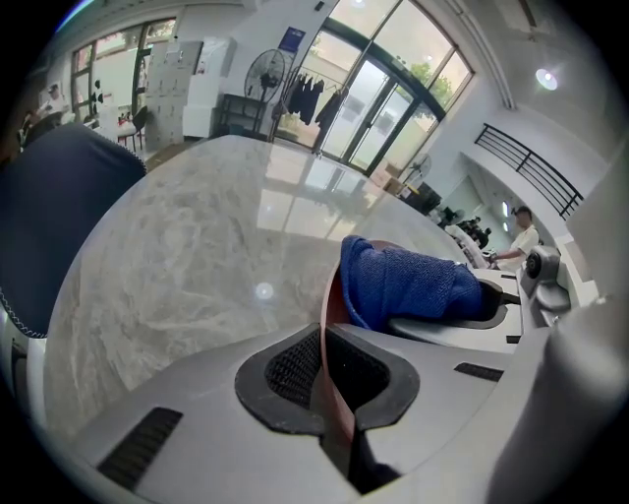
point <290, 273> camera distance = 14.0 centimetres
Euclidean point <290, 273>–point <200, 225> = 10.5 centimetres
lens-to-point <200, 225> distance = 12.6 centimetres
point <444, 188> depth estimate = 398.5 centimetres
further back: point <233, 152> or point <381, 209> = point <381, 209>
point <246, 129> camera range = 192.5 centimetres
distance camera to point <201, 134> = 161.0 centimetres
